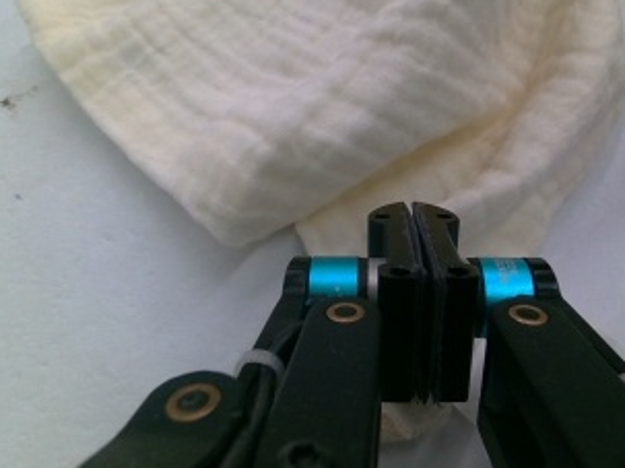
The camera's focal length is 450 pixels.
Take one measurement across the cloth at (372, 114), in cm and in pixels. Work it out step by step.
Physical size ≈ 16.5 cm
Edge pixels: (89, 114), (617, 114)
Size in pixels = 617 − 89 = 528 px
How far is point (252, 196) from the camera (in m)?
0.101
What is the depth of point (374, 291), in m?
0.082
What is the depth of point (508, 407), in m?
0.071
